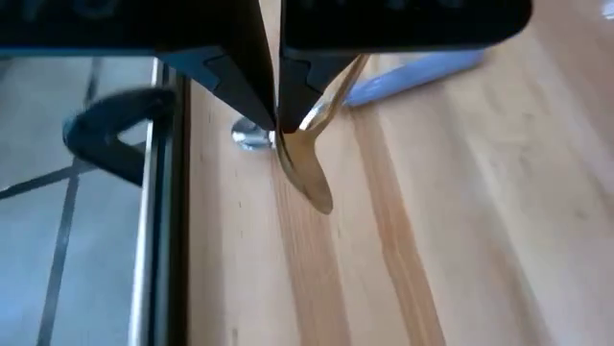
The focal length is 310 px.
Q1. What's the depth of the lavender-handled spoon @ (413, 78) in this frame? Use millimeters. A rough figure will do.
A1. Around 195mm.

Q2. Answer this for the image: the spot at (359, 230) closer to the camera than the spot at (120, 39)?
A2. nope

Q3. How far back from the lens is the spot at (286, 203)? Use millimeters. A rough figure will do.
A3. 201mm, roughly.

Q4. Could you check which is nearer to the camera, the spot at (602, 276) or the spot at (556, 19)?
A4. The spot at (602, 276) is the nearer one.

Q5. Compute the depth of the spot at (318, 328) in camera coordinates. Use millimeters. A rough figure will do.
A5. I'd estimate 167mm.

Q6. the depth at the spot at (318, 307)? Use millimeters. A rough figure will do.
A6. Its depth is about 171mm.

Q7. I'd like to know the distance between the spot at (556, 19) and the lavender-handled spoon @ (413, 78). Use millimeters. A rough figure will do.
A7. Just about 90mm.

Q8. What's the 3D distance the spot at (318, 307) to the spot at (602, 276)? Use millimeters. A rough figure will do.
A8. Around 131mm, point to point.

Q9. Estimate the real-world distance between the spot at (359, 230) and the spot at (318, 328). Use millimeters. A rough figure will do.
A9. I'd say 58mm.

